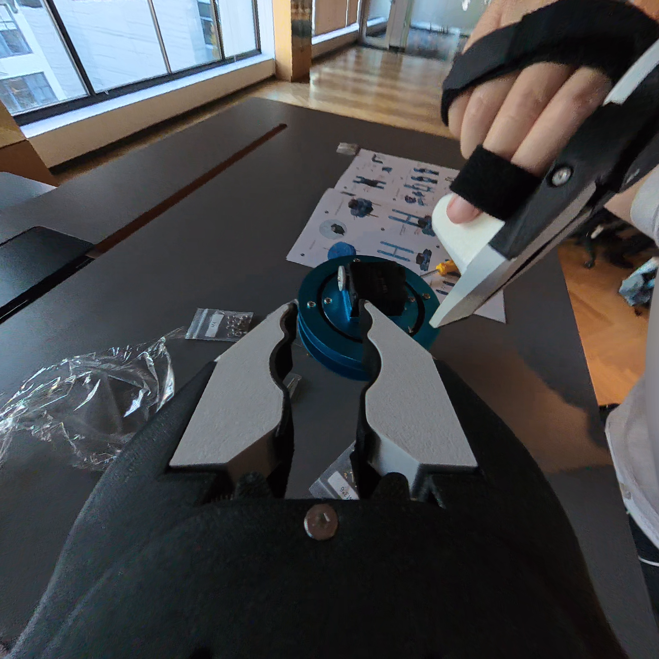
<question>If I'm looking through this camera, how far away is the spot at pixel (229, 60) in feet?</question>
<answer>14.4ft or so.</answer>
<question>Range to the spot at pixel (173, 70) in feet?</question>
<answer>It's roughly 12.1ft from the lens.</answer>
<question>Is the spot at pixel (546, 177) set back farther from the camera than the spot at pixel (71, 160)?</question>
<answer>no</answer>
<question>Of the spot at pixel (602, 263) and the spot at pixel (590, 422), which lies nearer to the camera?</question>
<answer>The spot at pixel (590, 422) is closer to the camera.</answer>
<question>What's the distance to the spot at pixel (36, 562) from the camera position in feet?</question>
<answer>The spot at pixel (36, 562) sits about 0.6ft away.</answer>
